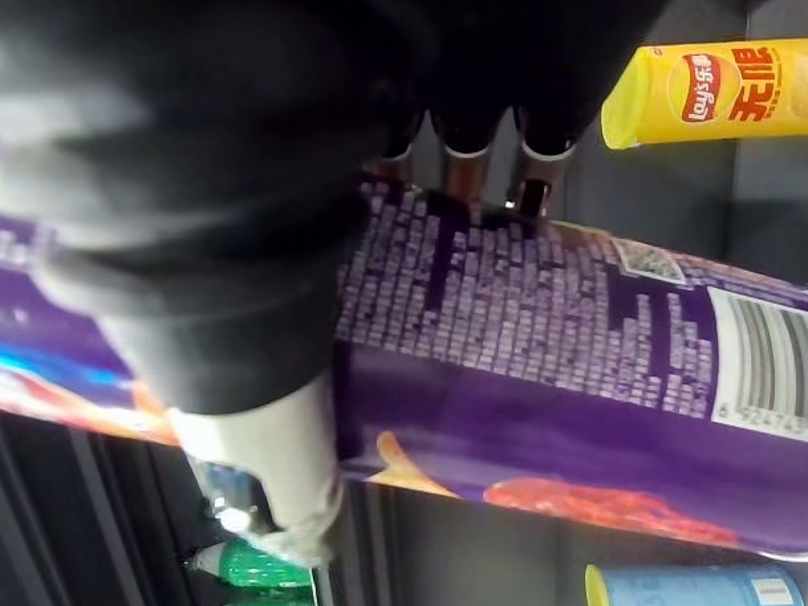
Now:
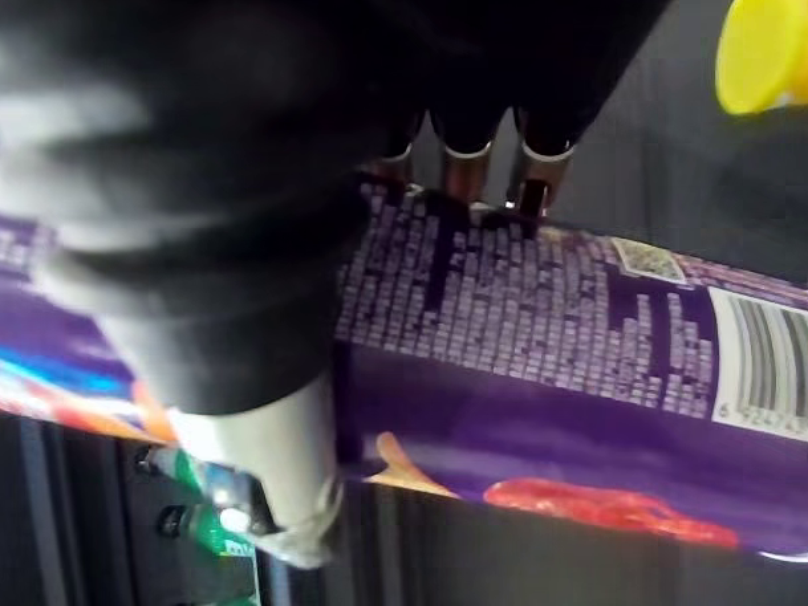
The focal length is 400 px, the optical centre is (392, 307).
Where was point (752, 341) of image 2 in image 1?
moved
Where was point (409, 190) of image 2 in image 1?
on the gripper
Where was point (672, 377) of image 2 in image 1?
moved
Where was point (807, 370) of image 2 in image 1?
moved
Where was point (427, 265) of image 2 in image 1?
moved
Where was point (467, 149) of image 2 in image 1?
on the gripper
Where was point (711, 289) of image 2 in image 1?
on the gripper
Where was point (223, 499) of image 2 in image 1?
on the gripper
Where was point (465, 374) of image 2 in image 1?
moved
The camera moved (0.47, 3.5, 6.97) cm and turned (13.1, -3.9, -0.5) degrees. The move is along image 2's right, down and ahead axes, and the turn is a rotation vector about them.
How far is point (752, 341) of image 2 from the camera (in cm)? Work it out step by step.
In image 1: it moved, so can't triangulate
Depth ≈ 8.7 cm
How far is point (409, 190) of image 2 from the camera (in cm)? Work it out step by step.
In image 1: it moves with the camera, so can't triangulate
Depth ≈ 9.3 cm
